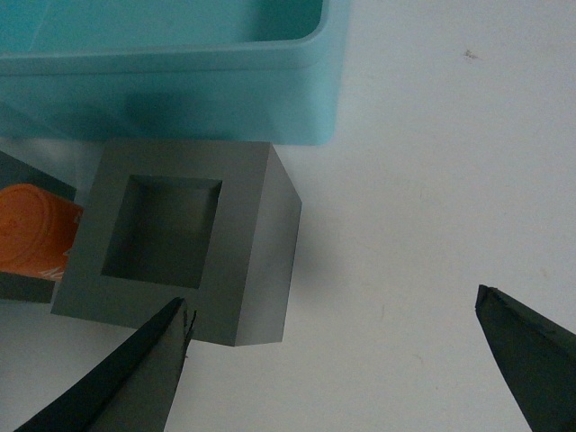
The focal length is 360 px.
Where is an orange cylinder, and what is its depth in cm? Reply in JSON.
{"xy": [39, 220], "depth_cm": 18.9}
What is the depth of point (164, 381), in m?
0.085
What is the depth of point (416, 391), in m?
0.199
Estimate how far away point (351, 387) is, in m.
0.207
